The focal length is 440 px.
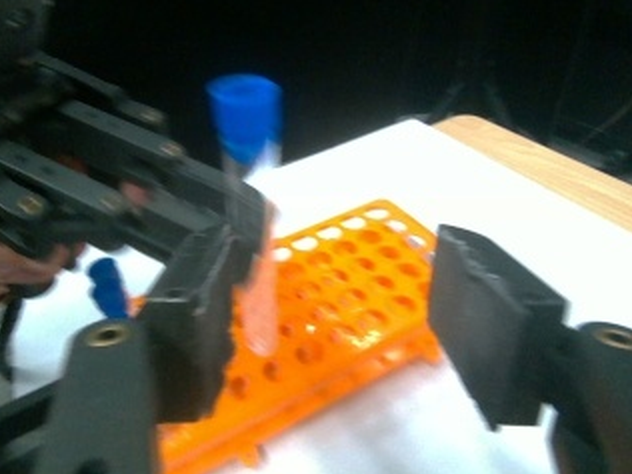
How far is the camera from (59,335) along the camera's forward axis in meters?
0.35

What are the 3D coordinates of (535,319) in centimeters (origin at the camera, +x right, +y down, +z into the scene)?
(3.7, 1.4, 7.7)

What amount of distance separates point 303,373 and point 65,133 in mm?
174

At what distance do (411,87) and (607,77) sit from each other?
564 millimetres

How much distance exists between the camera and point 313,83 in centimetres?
120.4

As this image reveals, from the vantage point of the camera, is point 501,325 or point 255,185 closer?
point 501,325

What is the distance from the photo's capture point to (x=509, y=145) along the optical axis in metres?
0.55

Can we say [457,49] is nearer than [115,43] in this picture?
No

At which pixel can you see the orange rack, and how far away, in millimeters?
[347, 287], 302 millimeters

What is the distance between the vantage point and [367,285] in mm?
301

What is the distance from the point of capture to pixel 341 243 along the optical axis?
0.34m

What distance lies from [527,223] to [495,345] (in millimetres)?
364

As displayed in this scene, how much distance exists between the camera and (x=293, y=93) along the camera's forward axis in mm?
1171

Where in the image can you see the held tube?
[253,177]

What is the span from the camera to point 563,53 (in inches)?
51.33

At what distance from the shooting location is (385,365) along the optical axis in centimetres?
28.4

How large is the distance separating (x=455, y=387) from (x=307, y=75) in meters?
1.04

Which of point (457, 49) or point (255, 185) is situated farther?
point (457, 49)

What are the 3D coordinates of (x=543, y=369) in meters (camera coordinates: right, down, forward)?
(0.040, 0.023, 0.079)
